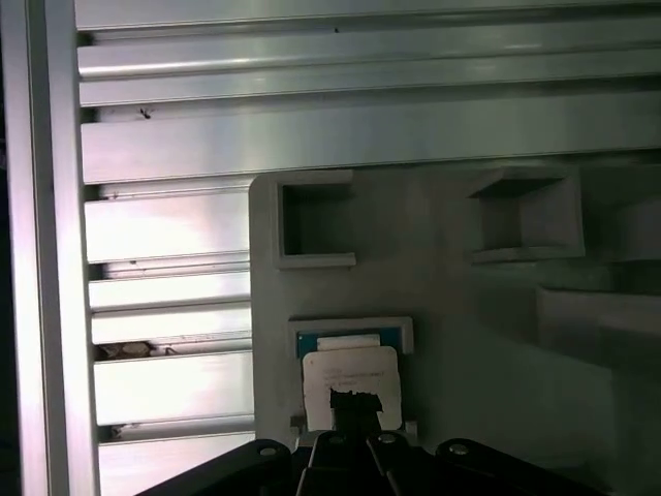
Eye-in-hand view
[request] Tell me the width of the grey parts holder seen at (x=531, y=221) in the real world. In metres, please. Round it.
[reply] 0.05 m
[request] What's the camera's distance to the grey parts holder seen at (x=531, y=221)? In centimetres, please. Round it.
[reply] 19 cm
